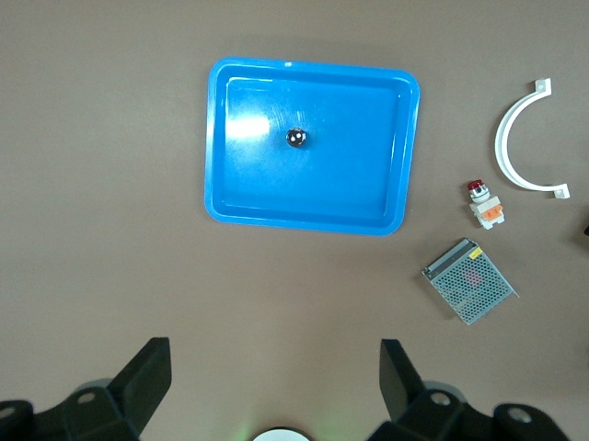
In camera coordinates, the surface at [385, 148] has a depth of 60 cm.
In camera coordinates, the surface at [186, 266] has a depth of 65 cm.
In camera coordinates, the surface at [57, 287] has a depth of 66 cm.
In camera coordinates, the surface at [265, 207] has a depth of 62 cm.
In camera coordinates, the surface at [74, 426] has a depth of 9 cm.
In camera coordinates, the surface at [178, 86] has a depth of 59 cm.
